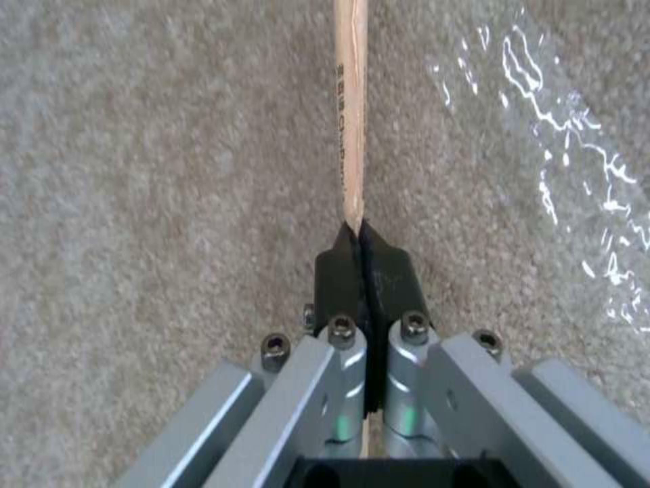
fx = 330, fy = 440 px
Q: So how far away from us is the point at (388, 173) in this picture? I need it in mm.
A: About 136 millimetres.
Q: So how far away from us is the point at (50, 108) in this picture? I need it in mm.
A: About 159 millimetres.
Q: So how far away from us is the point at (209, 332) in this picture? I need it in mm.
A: About 143 millimetres.
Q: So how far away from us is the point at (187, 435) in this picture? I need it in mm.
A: About 65 millimetres.
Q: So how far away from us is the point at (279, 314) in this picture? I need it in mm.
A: About 139 millimetres.
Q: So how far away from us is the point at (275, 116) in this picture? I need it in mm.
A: About 143 millimetres.
